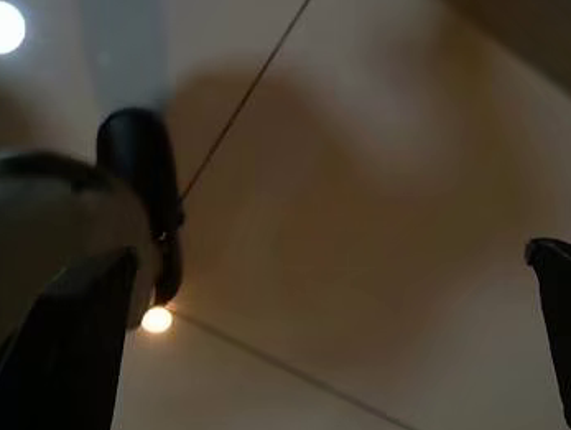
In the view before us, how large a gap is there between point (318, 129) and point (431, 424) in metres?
0.332

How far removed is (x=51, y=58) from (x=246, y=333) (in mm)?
309

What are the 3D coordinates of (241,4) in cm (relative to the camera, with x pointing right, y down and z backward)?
(-3.8, -17.9, -55.5)

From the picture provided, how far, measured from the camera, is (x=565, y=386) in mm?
106

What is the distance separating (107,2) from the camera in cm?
55.2

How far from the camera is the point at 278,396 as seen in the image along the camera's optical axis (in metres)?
0.680

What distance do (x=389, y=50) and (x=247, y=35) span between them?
12.8cm

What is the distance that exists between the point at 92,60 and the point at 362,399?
0.420m

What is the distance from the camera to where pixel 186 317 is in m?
0.639

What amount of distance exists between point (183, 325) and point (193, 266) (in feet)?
0.194

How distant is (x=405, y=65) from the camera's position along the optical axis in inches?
23.36

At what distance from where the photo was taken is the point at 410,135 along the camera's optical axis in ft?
2.014

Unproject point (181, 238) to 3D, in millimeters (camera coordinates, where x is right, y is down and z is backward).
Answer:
(-97, 21, -629)

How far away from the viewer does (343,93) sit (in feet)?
1.966

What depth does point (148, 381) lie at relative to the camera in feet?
2.178

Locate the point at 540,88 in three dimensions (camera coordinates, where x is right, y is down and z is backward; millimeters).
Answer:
(233, -116, -605)

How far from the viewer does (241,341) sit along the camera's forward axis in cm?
65.4

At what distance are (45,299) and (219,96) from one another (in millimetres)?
498
